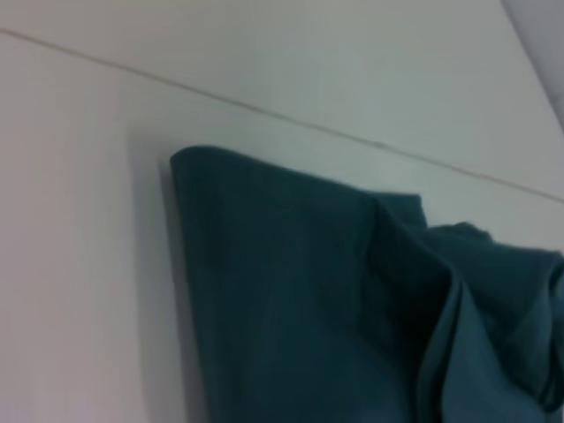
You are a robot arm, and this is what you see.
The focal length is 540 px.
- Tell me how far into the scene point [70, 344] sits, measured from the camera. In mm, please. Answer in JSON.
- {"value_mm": 230}
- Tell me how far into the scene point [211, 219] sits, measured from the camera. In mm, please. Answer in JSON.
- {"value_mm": 294}
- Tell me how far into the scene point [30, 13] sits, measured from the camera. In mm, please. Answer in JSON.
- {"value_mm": 295}
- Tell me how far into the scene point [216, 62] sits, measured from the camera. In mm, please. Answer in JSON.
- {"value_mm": 375}
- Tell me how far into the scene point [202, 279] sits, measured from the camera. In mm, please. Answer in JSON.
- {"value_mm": 278}
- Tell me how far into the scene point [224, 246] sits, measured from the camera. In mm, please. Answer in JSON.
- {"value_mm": 291}
